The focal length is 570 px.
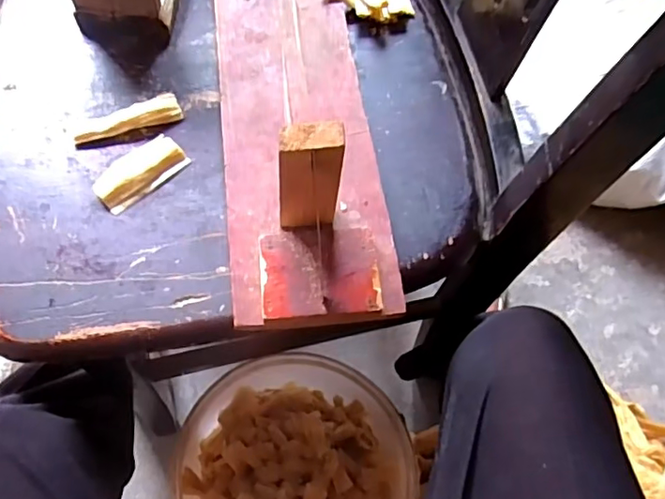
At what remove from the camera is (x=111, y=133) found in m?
0.458

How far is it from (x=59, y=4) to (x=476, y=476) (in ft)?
1.787

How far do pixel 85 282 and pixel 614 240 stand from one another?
824mm

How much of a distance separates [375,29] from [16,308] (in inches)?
15.29

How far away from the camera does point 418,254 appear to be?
0.426 m

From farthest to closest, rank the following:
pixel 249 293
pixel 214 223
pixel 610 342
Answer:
pixel 610 342 > pixel 214 223 > pixel 249 293

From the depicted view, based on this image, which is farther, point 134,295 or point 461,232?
point 461,232

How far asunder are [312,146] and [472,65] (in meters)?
0.226

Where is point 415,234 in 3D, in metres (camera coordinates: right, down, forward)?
(0.062, -0.011, 0.433)

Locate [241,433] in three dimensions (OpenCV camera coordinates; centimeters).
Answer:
(-10.0, 20.2, 60.5)

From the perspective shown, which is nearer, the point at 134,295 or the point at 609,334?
the point at 134,295

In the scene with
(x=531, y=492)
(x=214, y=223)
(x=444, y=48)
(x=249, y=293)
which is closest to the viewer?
(x=531, y=492)

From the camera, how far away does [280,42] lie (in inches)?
19.71

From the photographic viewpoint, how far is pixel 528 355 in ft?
1.209

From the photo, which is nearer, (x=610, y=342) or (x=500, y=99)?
(x=500, y=99)

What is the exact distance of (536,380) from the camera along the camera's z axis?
35.6cm

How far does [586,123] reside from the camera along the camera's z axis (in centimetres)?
33.4

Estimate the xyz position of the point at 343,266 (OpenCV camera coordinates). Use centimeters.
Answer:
(0.7, 1.2, 39.2)

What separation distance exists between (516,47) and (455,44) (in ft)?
0.317

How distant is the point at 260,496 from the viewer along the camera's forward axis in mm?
556

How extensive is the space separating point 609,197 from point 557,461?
65.9 centimetres

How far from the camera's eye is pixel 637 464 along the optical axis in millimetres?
697

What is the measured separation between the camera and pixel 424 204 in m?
0.445
